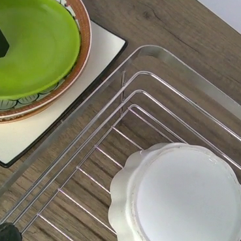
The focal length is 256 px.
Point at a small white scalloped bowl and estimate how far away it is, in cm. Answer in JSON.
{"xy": [182, 209], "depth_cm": 22.6}
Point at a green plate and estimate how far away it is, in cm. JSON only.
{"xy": [20, 50], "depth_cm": 28.2}
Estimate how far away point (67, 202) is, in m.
0.28
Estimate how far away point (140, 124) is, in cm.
32.6
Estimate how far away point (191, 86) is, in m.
0.36
